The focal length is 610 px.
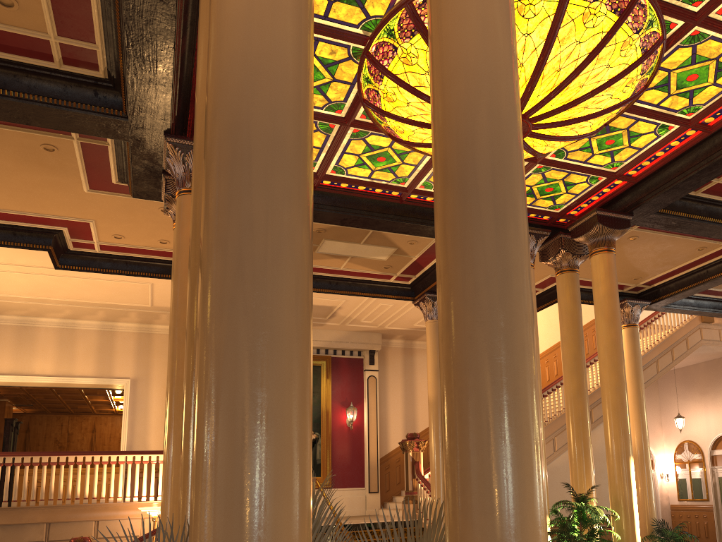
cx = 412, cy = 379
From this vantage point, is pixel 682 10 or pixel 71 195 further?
pixel 71 195

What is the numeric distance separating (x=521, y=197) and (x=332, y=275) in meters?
9.68

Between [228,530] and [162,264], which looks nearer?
[228,530]

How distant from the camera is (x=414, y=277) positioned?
11.9 m

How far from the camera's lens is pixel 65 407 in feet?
56.8

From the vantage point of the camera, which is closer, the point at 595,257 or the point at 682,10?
the point at 682,10

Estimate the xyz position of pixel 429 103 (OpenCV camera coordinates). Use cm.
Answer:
(16, -262, 581)

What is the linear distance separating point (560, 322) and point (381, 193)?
3.37 m

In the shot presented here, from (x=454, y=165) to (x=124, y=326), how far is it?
562 inches

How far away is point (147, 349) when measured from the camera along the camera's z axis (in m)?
14.8

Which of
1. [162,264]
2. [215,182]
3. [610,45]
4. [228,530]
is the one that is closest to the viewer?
[228,530]

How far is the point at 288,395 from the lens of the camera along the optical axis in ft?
5.82

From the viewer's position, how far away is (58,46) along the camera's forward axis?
220 inches

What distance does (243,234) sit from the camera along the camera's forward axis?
180 centimetres

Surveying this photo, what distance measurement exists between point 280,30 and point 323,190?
6.52m

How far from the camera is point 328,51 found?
575 cm

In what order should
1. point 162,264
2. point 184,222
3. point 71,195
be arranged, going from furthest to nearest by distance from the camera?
1. point 162,264
2. point 71,195
3. point 184,222

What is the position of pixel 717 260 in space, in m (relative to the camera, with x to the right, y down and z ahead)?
(5.81, -2.28, 11.61)

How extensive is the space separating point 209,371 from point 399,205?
24.3ft

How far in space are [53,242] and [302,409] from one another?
9.45 meters

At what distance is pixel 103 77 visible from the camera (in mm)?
5963

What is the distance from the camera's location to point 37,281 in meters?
11.7

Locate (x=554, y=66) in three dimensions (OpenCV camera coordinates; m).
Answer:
(1.24, -2.76, 5.39)
